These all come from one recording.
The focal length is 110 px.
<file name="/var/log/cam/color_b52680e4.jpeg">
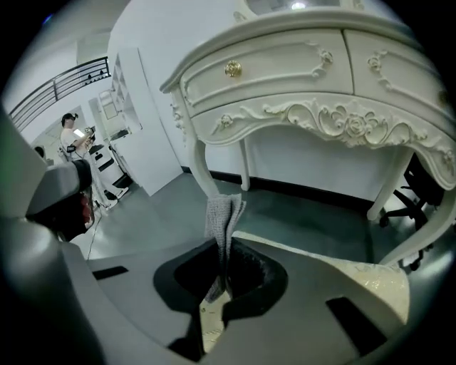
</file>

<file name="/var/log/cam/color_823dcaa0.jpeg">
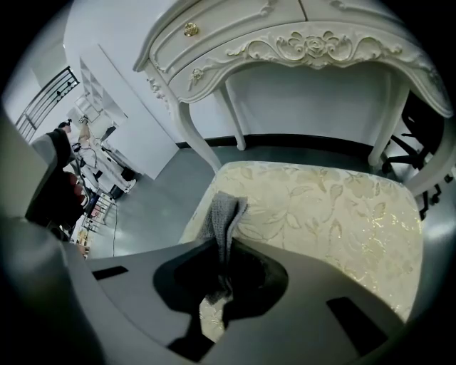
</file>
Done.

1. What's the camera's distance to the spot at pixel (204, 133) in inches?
~40.3 inches
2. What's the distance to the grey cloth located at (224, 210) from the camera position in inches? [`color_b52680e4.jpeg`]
~4.1 inches
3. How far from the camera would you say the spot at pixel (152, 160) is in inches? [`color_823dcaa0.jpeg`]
~48.3 inches
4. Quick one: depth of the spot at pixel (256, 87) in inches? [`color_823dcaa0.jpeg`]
~19.3 inches
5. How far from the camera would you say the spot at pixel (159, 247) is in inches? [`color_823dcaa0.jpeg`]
~29.2 inches
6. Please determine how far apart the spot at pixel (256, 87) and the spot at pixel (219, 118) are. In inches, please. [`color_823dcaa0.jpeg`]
~14.9 inches
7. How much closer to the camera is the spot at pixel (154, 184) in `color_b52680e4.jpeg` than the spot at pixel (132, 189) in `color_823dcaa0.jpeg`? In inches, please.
11.4 inches
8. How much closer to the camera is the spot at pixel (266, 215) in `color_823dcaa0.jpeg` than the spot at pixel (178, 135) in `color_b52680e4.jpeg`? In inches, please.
39.4 inches
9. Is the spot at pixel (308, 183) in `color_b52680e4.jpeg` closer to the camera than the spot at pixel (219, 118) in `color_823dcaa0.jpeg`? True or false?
True
